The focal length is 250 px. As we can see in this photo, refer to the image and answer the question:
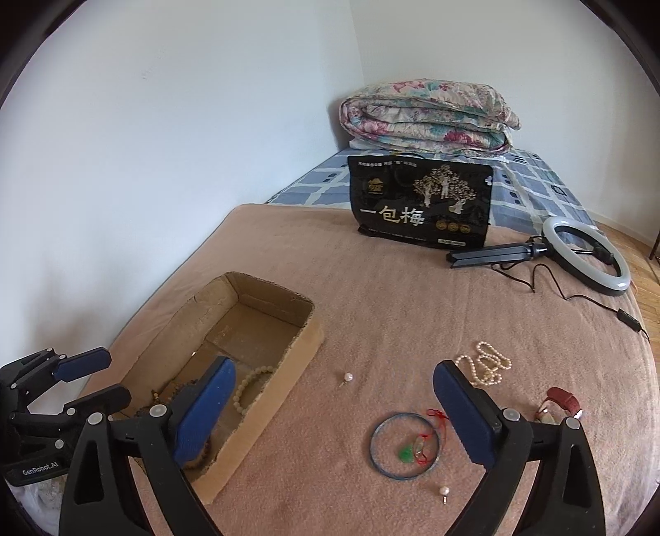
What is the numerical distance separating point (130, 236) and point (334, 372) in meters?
0.462

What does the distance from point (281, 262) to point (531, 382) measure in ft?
1.391

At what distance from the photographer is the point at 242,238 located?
20.68 inches

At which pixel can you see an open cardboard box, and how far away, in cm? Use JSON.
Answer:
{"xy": [307, 344], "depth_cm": 26.7}

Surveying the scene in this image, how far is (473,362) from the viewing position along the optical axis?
0.823 feet

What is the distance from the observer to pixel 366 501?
16.7 cm

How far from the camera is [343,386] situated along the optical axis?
0.262 meters

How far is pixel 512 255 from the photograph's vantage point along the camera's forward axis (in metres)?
0.342

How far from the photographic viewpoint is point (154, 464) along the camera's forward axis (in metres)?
0.041

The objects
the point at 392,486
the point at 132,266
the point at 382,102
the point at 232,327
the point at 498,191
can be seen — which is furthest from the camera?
the point at 382,102

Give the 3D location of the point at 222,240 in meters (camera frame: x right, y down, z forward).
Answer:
(-0.249, -0.104, 0.534)

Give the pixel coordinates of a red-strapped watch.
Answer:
(559, 402)

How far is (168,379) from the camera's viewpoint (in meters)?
0.281

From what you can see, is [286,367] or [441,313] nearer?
[286,367]

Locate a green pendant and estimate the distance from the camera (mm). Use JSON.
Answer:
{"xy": [406, 454], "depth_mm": 195}

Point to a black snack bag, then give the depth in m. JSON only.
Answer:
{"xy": [421, 204], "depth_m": 0.374}

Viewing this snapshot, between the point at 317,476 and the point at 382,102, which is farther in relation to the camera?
the point at 382,102

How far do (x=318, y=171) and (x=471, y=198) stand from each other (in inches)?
25.71

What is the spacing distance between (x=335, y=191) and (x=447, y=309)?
18.76 inches

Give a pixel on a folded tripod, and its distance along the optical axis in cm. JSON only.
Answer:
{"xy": [496, 255], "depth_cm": 34.6}

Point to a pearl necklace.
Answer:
(485, 363)

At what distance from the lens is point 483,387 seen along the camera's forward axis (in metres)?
0.226

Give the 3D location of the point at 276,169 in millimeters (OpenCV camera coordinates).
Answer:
(-174, -371, 731)
